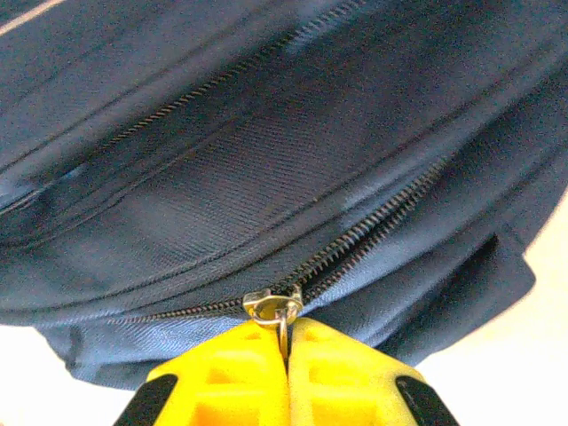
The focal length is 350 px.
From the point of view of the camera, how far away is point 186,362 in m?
0.069

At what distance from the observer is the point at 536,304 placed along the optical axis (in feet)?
0.573

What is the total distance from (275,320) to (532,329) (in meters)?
0.162

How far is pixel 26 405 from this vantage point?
295 mm

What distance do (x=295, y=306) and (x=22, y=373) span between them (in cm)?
33.3

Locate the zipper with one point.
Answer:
[382, 221]

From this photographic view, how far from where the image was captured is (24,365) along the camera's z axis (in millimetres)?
298

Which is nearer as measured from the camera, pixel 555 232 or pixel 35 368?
pixel 555 232

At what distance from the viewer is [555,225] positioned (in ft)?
0.564

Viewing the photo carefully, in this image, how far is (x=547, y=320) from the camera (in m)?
0.173

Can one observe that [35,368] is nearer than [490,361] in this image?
No

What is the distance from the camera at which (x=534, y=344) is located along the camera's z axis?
0.175 meters

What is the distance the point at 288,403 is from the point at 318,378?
1.4 centimetres

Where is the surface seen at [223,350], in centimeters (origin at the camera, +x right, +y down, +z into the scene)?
(-1.2, 2.9, 7.3)

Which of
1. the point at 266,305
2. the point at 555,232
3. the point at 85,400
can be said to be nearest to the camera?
the point at 266,305

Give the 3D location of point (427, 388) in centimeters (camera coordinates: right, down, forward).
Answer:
(2.6, 3.1, 6.0)

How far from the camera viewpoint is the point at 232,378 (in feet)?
0.239
